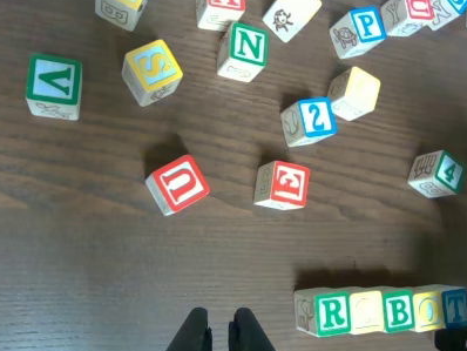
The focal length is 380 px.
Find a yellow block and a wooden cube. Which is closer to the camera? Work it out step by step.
Yellow block: pixel (367, 310), depth ≈ 28.7 cm
Wooden cube: pixel (54, 81), depth ≈ 23.3 cm
Compare the depths: 23.3 < 28.7
Closer: wooden cube
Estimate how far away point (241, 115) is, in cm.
30.6
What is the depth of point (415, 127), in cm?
36.5
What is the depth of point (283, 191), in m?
0.276
